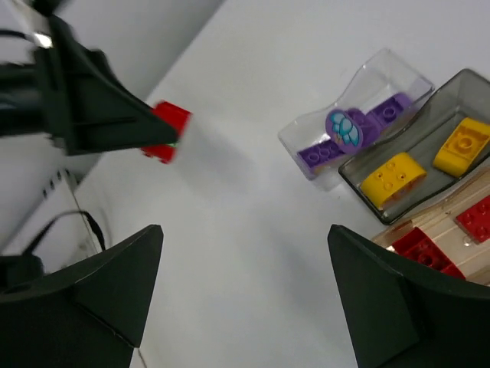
the dark grey bin located at (467, 80) less than 0.1 m from the end effector fingertips
Options: No | Yes

No

